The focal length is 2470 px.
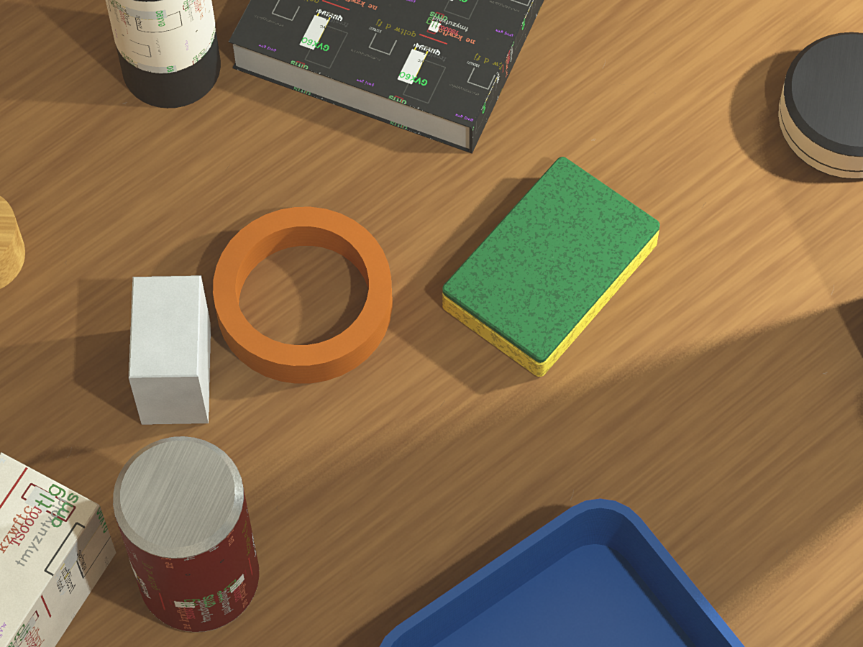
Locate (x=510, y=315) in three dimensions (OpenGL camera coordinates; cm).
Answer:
(4.4, 0.4, -139.0)

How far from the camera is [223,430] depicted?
1389 mm

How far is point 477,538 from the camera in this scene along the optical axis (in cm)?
135.9

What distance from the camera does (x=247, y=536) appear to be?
1.276 m

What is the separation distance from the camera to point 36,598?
127.0cm

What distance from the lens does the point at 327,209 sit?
1.423 m

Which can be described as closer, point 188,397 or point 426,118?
point 188,397

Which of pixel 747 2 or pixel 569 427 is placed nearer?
pixel 569 427

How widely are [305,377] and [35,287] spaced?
17.0 cm

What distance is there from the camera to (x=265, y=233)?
1416 millimetres

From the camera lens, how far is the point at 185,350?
52.73 inches

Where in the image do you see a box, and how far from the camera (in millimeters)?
[170,349], 1340 millimeters

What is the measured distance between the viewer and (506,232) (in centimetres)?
141.4

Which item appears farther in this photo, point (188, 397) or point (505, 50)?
point (505, 50)

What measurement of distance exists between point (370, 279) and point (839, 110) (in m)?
0.292

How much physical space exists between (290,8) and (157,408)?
0.878 feet

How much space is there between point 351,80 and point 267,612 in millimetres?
324

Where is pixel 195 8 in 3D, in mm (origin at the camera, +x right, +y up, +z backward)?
(-134, 180, -1406)
